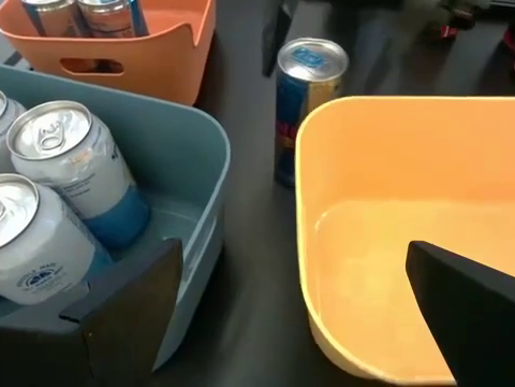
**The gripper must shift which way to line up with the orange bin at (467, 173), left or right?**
Right.

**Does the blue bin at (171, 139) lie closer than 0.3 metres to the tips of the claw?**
Yes.

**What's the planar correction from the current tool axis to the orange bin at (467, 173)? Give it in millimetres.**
Right by 165 millimetres, down by 27 millimetres.

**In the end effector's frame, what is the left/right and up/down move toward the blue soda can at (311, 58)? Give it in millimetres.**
Right by 25 millimetres, up by 64 millimetres.

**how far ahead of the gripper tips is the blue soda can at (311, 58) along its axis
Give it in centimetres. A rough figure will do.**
Around 18 centimetres.

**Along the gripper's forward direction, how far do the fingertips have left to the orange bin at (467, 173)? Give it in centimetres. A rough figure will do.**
Around 19 centimetres.

